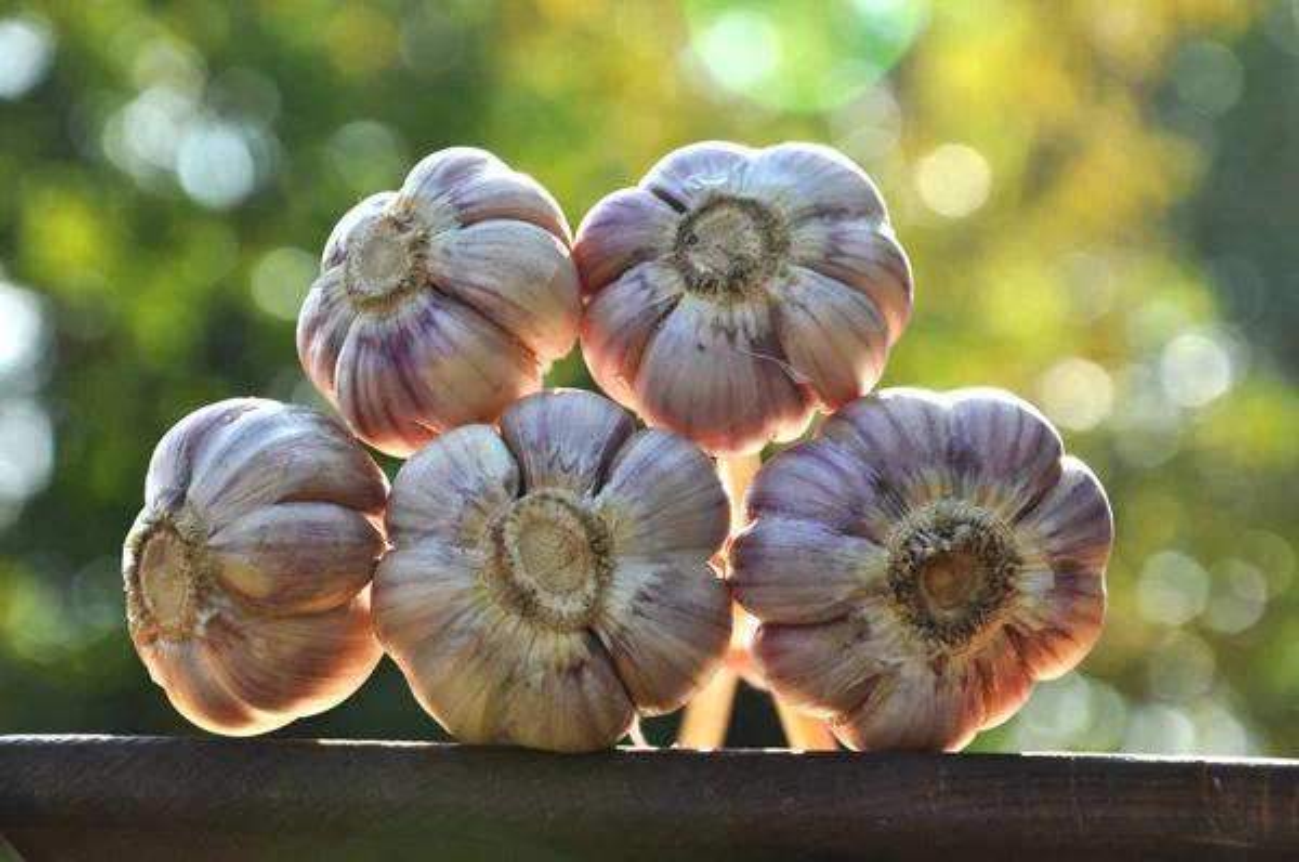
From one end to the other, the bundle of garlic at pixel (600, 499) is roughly 0.155 m.
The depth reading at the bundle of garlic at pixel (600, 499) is 0.374 m.
